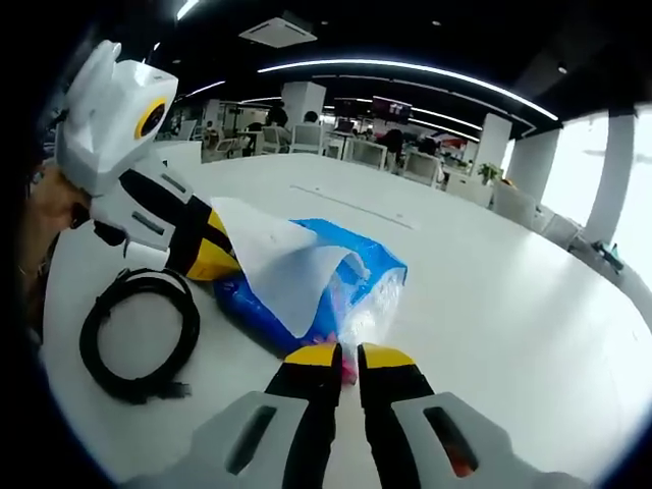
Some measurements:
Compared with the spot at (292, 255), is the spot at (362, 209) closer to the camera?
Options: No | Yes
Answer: No
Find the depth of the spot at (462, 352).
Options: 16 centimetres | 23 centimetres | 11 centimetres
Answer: 16 centimetres
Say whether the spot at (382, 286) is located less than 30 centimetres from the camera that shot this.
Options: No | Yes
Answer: Yes
